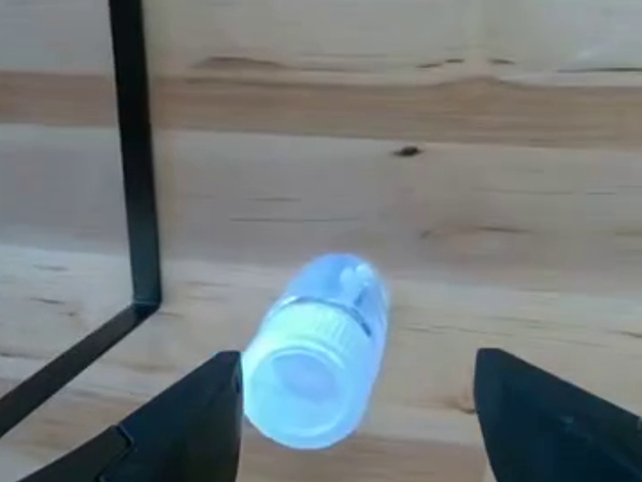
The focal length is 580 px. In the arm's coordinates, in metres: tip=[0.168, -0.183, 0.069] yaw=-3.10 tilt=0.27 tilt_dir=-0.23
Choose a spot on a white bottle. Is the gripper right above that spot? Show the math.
White bottle: pixel (316, 352)
Spot straight below the gripper: (413, 260)
Offset right in the image ≈ -0.014 m
Offset up in the image ≈ -0.005 m
Image right, in the arm's axes = (cos(yaw), sin(yaw)) = (cos(-3.10), sin(-3.10)) = (-0.999, -0.042)
Image up, in the arm's axes = (-sin(yaw), cos(yaw)) = (0.042, -0.999)
Move = offset right · image right + offset up · image up = -0.014 · (-0.999, -0.042) + (-0.005) · (0.042, -0.999) = (0.014, 0.006) m
Target = tip + move = (0.168, -0.183) + (0.014, 0.006) = (0.182, -0.177) m
Length of the move = √(0.014² + 0.006²) = 0.015 m
Lined up (within 0.02 m)? 0.015 < 0.02, so yes
